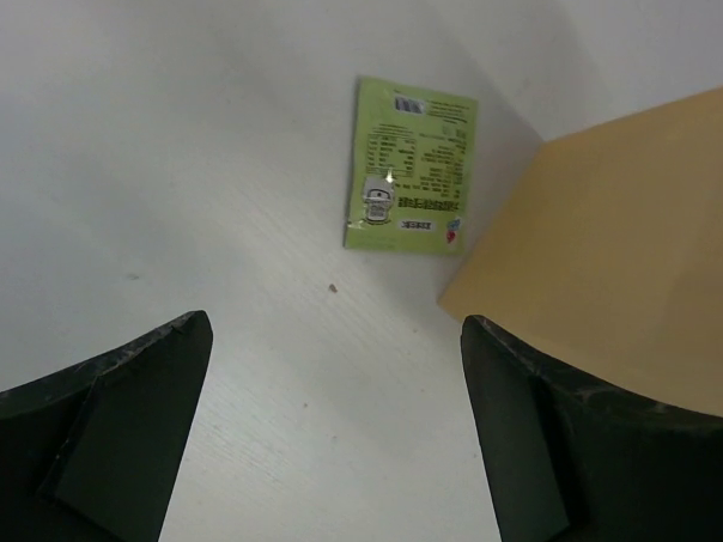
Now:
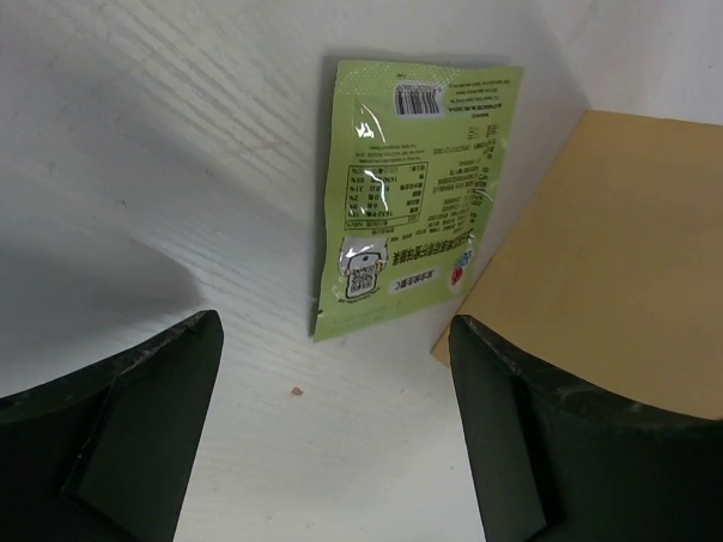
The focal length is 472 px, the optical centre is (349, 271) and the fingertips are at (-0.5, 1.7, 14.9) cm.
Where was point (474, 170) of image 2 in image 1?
[450, 154]
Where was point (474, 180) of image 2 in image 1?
[452, 162]
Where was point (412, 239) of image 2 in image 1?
[410, 191]
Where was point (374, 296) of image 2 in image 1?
[386, 225]
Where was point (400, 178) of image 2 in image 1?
[398, 145]
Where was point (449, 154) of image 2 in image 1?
[430, 139]
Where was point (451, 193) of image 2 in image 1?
[435, 164]
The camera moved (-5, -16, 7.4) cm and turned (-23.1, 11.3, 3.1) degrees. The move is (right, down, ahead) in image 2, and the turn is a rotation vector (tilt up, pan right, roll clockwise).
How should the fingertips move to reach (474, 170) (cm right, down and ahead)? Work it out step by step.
In image 1: (450, 154)
Lens distortion: small
Corrected for the turn = (450, 154) rotated by (23.1, -11.3, -3.1) degrees = (352, -83)
Shift in y = -83 - 170 = -253 px
Pixels from centre = -83 - 271 = -354 px
Depth = (focal length * move down - pixels from centre * move ahead) / shift = (472 * (-16) - (-354) * 7.4) / (-253) = (-7552 - (-2619.6)) / (-253) = -4932.4 / (-253) = 19.5 cm
Right of the camera = (x - centre x) * depth / focal length = (474 - 349) * 19.5 / 472 = 5.2 cm
Down from the camera = (y - centre y) * depth / focal length = (170 - 271) * 19.5 / 472 = -4.2 cm
From the fingertips = (right, down, depth) - fingertips = (5.2, -4.2, 19.5) - (-0.5, 1.7, 14.9) = (5.7, -5.9, 4.6) cm
Between the fingers? no
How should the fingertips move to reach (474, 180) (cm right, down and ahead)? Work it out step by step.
In image 1: (452, 162)
Lens distortion: small
Corrected for the turn = (452, 162) rotated by (23.1, -11.3, -3.1) degrees = (354, -72)
Shift in y = -72 - 180 = -252 px
Pixels from centre = -72 - 271 = -343 px
Depth = (focal length * move down - pixels from centre * move ahead) / shift = (472 * (-16) - (-343) * 7.4) / (-252) = (-7552 - (-2538.2)) / (-252) = -5013.8 / (-252) = 19.9 cm
Right of the camera = (x - centre x) * depth / focal length = (474 - 349) * 19.9 / 472 = 5.3 cm
Down from the camera = (y - centre y) * depth / focal length = (180 - 271) * 19.9 / 472 = -3.8 cm
From the fingertips = (right, down, depth) - fingertips = (5.3, -3.8, 19.9) - (-0.5, 1.7, 14.9) = (5.8, -5.5, 5.0) cm
Between the fingers? no
